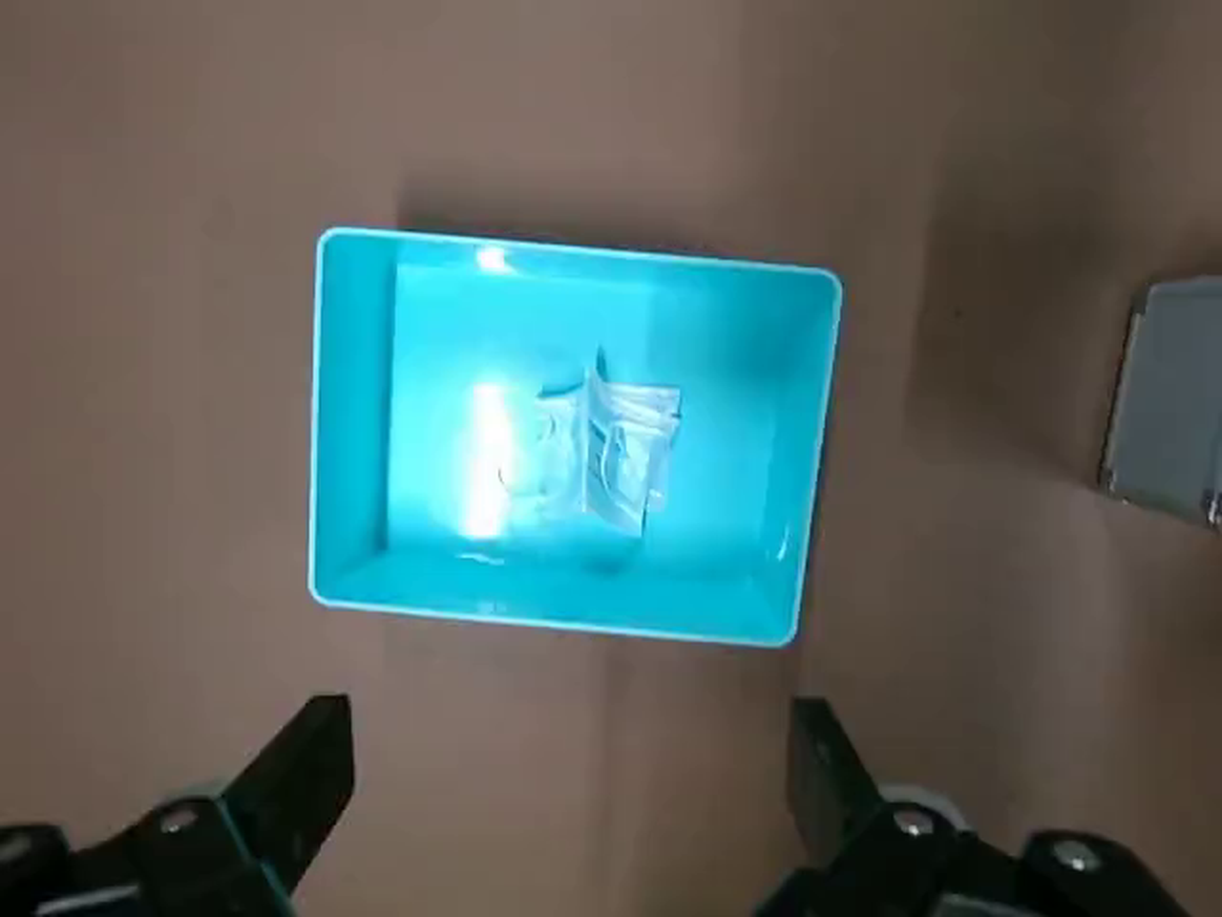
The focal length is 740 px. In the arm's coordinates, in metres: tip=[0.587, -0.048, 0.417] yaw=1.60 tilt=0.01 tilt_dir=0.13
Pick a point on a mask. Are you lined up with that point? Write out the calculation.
Mask: at (590, 447)
Spot straight below the gripper: (612, 461)
Gap right in the image ~ -0.017 m
Gap up in the image ~ 0.010 m
Image right, in the arm's axes = (cos(yaw), sin(yaw)) = (cos(1.60), sin(1.60)) = (-0.029, 1.000)
Image up, in the arm's axes = (-sin(yaw), cos(yaw)) = (-1.000, -0.029)
Move = gap right * image right + gap up * image up = -0.017 * (-0.029, 1.000) + 0.010 * (-1.000, -0.029) = (-0.010, -0.017) m
Goal = tip + move = (0.587, -0.048) + (-0.010, -0.017) = (0.577, -0.065) m
Distance to move = sqrt((-0.010)**2 + (-0.017)**2) = 0.01972 m
Lined up (within 0.02 m)? 0.01972 < 0.02, so yes
